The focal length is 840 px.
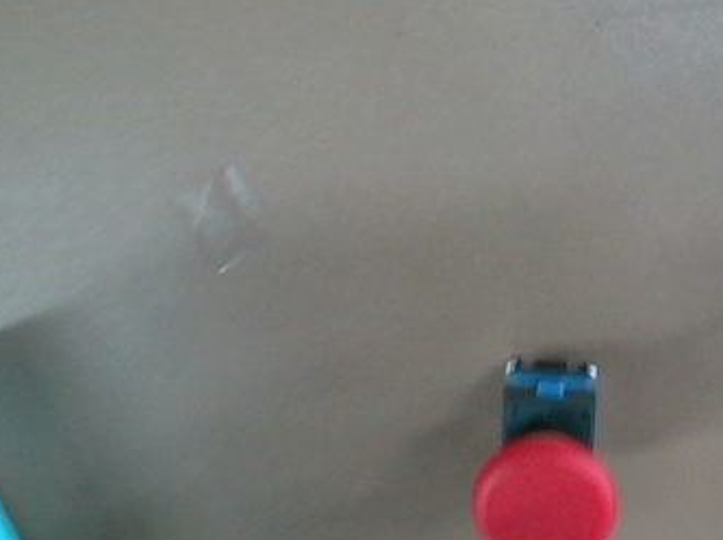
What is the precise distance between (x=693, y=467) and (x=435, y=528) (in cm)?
9.5

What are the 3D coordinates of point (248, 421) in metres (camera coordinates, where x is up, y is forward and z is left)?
(-0.054, 0.308, 0.039)

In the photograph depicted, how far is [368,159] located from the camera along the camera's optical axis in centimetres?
28.2

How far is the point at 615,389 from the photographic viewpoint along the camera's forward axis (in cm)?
28.1

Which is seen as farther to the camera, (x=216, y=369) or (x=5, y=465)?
(x=5, y=465)

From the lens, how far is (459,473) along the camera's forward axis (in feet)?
0.975

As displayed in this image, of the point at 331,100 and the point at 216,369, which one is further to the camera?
the point at 216,369

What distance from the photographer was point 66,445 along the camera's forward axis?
0.324m

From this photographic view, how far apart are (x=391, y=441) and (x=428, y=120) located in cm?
11.3

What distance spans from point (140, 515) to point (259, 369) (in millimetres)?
75

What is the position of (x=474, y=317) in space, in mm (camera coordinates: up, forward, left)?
(-16, 285, -39)

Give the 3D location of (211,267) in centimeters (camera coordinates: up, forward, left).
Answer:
(0.1, 30.0, 5.0)

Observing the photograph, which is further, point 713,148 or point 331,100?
point 331,100

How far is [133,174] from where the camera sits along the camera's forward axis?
0.979ft

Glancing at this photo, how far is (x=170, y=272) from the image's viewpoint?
0.993ft

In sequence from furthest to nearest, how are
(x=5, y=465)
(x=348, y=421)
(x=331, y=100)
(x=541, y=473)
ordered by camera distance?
(x=5, y=465) > (x=348, y=421) > (x=331, y=100) > (x=541, y=473)

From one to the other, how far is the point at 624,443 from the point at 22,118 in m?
0.232

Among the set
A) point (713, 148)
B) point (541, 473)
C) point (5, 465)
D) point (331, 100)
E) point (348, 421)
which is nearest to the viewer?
point (541, 473)

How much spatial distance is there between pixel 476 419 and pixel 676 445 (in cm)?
7.1

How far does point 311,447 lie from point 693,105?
0.579 feet

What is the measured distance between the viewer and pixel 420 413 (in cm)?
29.6

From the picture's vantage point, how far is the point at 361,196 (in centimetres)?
28.4

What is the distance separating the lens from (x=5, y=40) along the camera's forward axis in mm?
298
